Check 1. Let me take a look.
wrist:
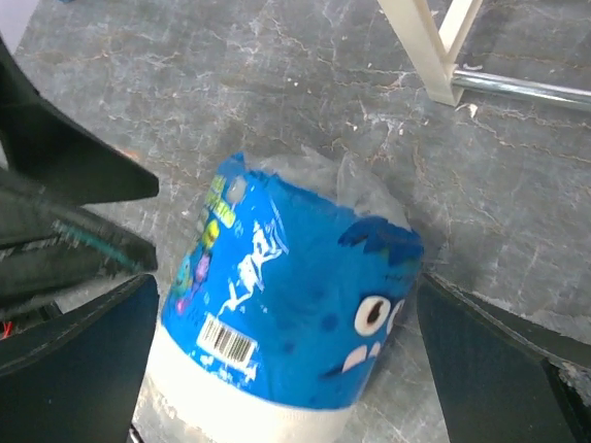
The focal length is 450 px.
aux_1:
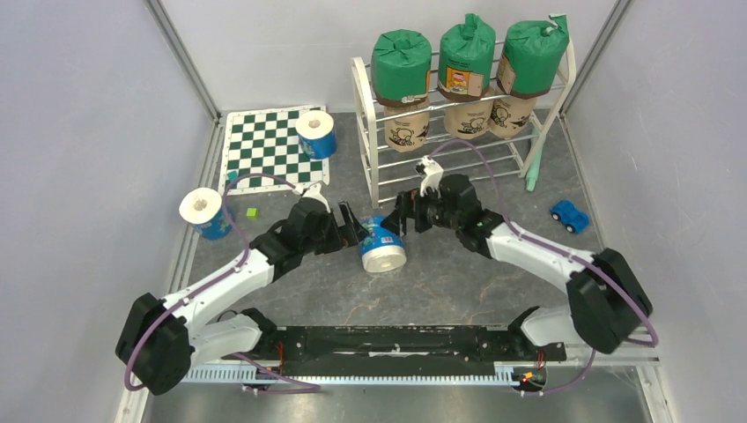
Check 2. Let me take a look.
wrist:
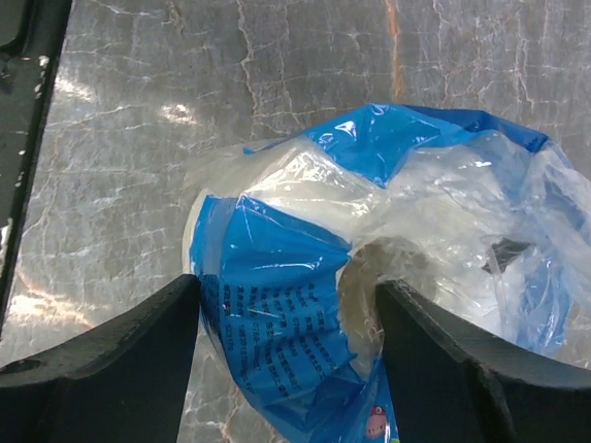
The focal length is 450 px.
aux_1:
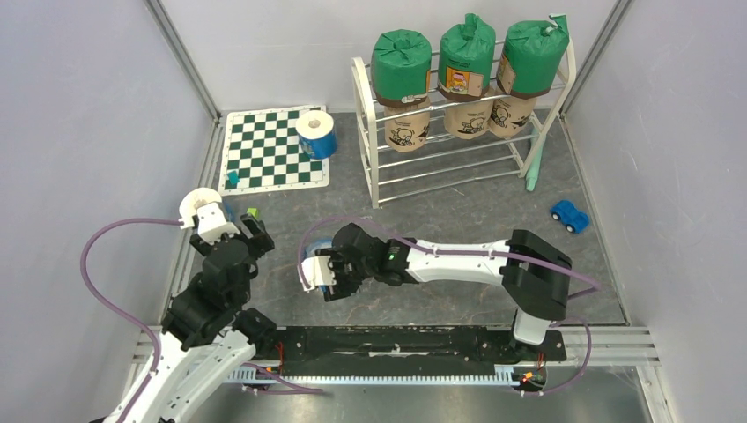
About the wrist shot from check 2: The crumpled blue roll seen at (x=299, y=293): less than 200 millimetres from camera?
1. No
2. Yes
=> 2
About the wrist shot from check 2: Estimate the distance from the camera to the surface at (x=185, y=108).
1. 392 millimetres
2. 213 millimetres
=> 2
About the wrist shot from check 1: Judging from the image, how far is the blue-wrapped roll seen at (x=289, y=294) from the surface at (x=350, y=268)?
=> 27 millimetres
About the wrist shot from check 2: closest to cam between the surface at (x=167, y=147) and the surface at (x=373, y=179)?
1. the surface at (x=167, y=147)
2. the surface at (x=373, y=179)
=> 2
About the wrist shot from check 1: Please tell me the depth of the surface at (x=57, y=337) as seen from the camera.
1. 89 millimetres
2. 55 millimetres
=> 1
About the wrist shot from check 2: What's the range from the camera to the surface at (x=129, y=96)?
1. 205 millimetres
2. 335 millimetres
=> 1
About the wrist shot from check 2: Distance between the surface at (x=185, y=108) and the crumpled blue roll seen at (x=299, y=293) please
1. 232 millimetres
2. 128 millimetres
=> 2
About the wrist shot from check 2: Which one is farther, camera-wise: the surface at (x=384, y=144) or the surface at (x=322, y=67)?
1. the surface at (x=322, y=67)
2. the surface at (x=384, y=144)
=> 1
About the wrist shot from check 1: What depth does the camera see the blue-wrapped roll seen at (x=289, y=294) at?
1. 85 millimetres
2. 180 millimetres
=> 2
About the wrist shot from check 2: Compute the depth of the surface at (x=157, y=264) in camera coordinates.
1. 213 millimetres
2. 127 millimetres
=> 1
